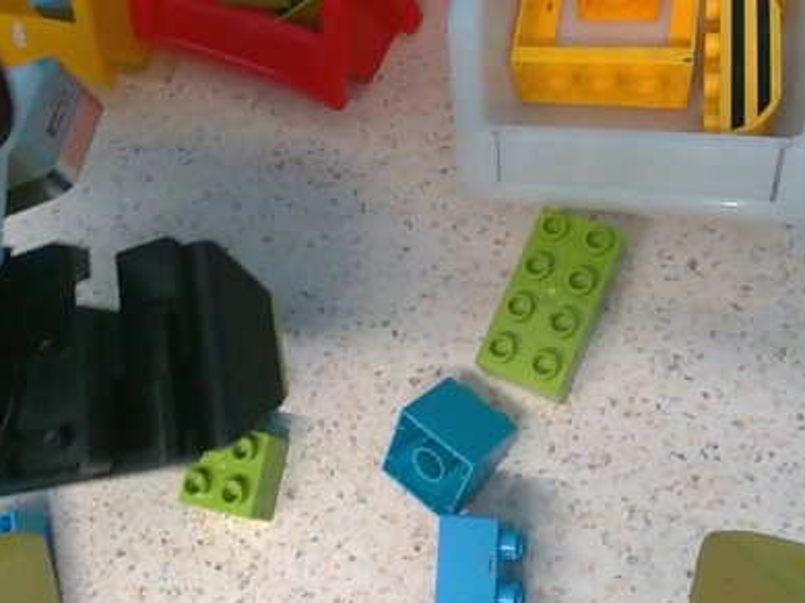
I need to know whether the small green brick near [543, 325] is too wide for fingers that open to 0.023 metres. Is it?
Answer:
yes
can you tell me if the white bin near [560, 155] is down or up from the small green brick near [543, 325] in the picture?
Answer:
up
